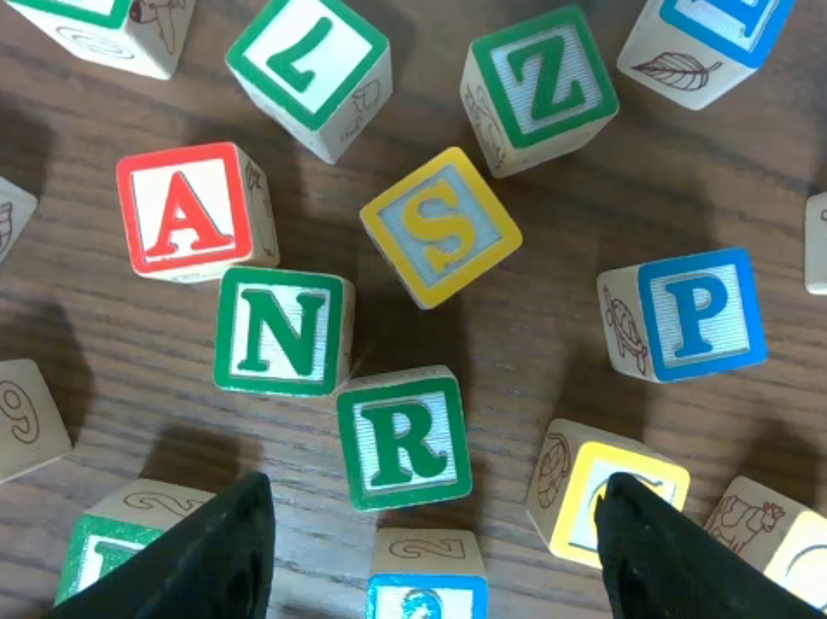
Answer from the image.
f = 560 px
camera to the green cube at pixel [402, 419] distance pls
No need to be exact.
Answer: 14 centimeters, roughly.
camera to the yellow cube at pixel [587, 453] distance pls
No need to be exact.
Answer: 14 centimeters, roughly.
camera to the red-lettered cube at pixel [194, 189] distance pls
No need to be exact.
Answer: 13 centimeters, roughly.
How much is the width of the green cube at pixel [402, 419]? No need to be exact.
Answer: My estimate is 3 centimeters.
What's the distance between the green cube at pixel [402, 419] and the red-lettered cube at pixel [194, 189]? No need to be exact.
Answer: I'd say 7 centimeters.
